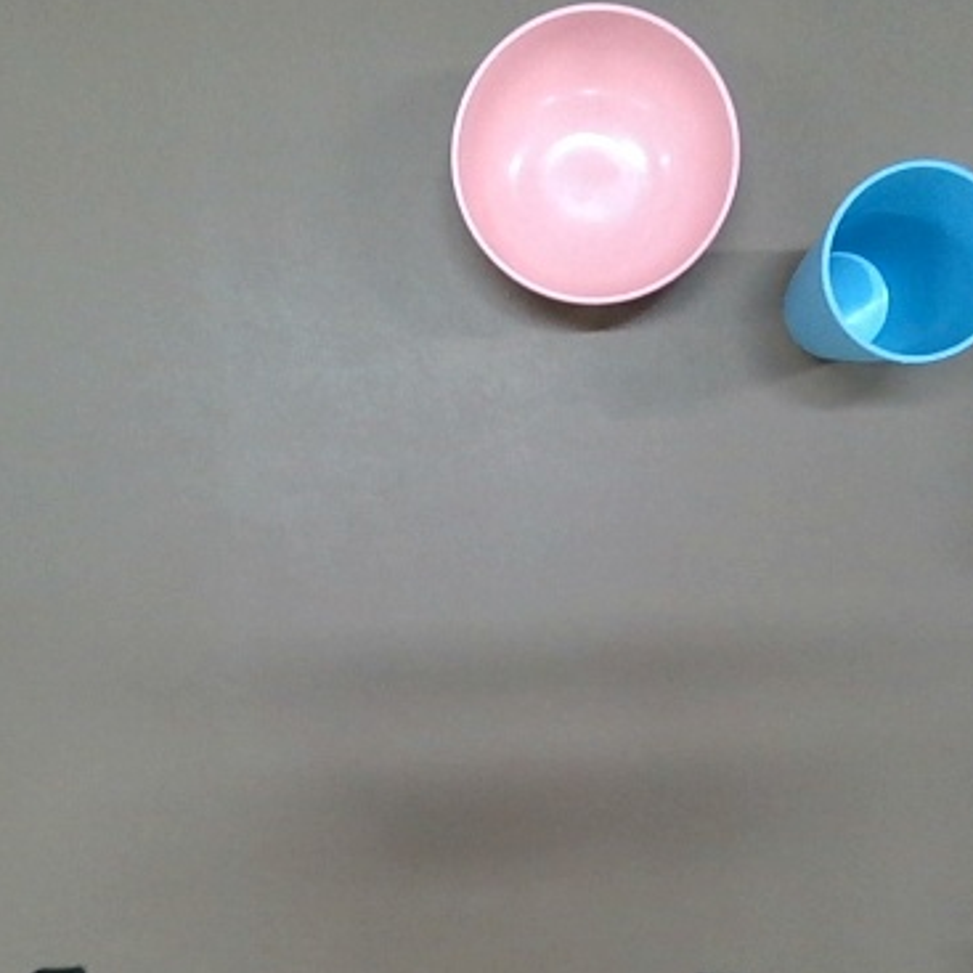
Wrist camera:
Find the depth of the pink bowl.
1: 130 mm 2: 1033 mm 3: 518 mm 4: 259 mm
3
Could you tell me the width of the pink bowl?
1: 63 mm 2: 29 mm 3: 135 mm 4: 14 mm
3
